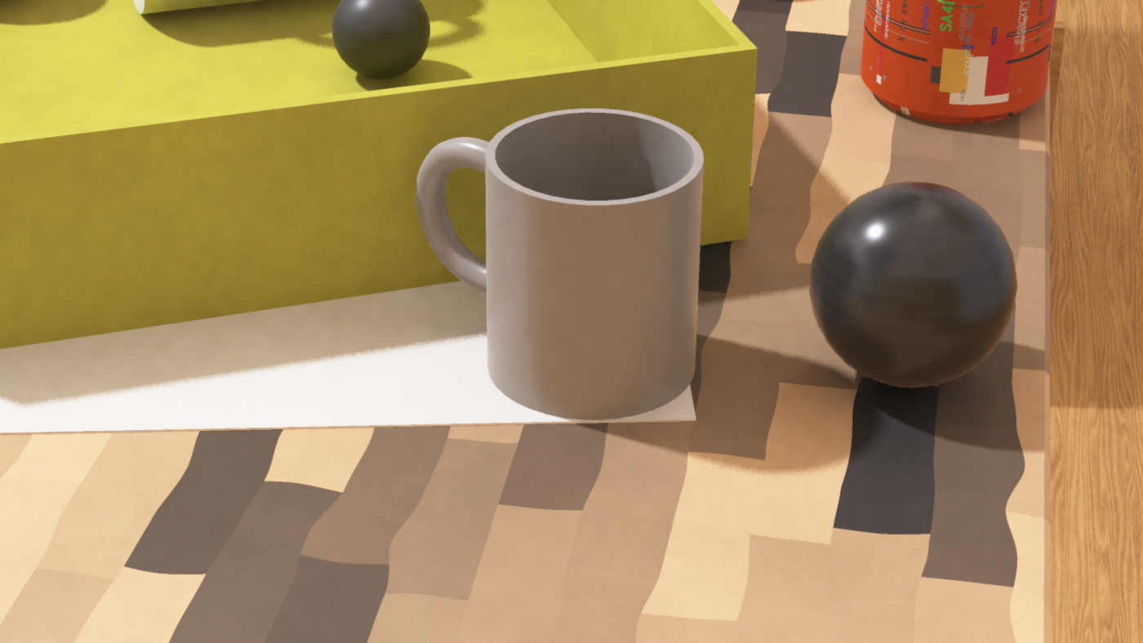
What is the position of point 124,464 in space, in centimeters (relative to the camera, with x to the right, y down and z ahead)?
(-13.8, 4.4, 74.4)

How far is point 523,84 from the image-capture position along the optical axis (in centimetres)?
81.5

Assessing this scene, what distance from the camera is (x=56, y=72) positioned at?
987 mm

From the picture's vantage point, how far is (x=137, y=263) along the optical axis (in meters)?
0.80

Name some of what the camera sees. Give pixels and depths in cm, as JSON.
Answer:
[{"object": "mug", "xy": [580, 263], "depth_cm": 73.9}]

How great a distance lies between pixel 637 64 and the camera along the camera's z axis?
0.82 metres

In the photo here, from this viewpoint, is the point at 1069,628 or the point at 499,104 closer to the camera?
the point at 499,104

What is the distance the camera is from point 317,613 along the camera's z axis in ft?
2.23

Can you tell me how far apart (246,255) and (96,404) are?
7.7cm

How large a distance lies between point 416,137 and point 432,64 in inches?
7.53

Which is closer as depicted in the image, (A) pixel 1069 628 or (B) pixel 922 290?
(B) pixel 922 290

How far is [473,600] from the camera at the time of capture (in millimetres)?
686

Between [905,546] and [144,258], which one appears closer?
[905,546]

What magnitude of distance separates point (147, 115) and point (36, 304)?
0.17 meters

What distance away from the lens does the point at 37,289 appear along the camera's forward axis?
31.30 inches

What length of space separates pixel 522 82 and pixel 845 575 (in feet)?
0.71

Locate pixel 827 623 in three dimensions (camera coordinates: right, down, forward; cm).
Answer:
(7.2, 8.5, 67.8)

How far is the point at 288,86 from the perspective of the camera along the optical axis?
38.45 inches
